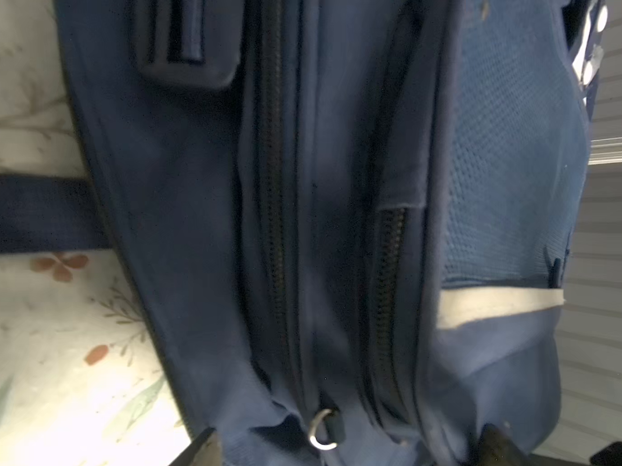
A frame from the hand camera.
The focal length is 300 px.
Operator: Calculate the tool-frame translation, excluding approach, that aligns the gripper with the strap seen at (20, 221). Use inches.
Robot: You'd move 4.2 in left and 2.2 in up.
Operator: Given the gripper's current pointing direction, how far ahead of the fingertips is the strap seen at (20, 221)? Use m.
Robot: Estimated 0.035 m.
